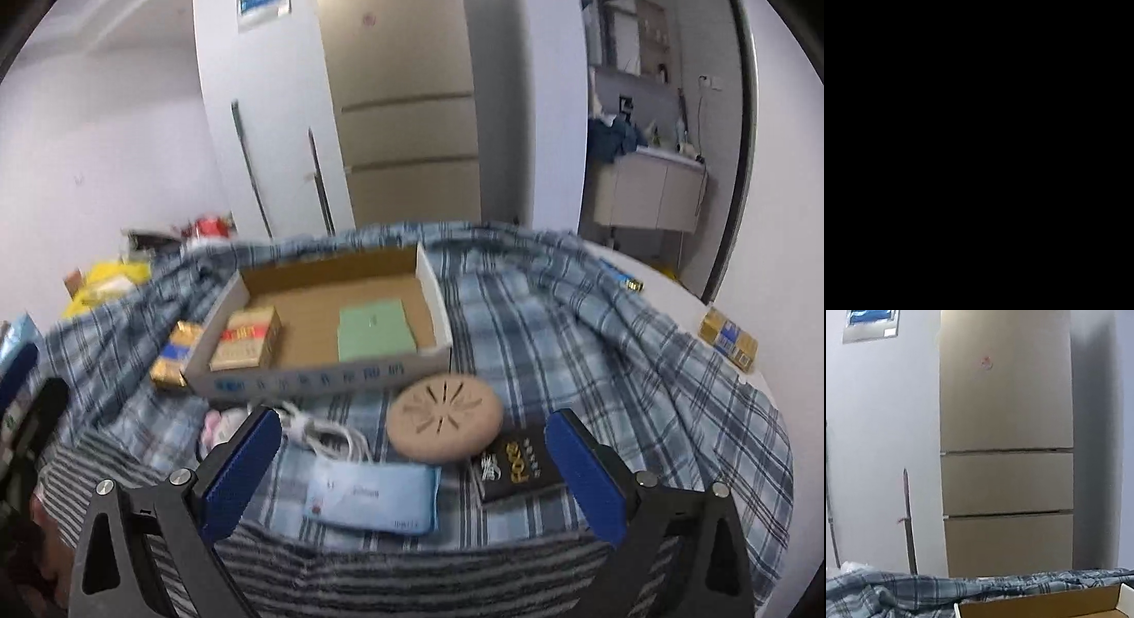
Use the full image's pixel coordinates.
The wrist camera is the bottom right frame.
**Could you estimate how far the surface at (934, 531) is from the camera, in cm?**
179.4 centimeters.

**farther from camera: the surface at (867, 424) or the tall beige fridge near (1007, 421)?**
The surface at (867, 424).

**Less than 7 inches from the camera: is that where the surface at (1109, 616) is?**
No.

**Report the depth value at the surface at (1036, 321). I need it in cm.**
128.6 centimeters.

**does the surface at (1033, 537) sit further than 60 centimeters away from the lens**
Yes.

